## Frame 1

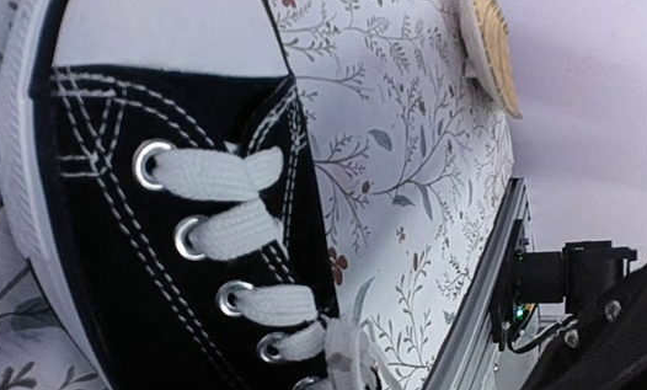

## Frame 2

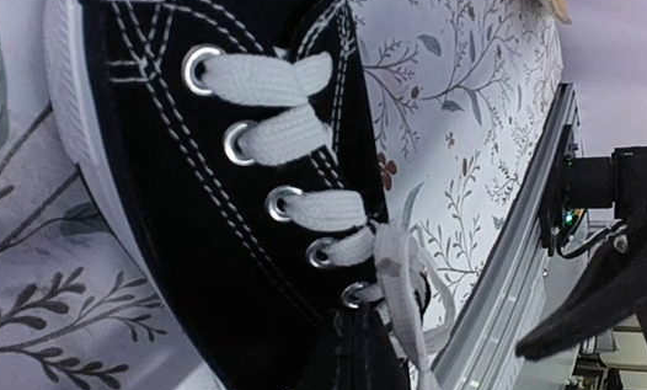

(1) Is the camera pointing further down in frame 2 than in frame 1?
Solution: Yes.
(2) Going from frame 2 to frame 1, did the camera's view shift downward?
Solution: No.
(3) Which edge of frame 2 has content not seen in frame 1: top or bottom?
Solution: Bottom.
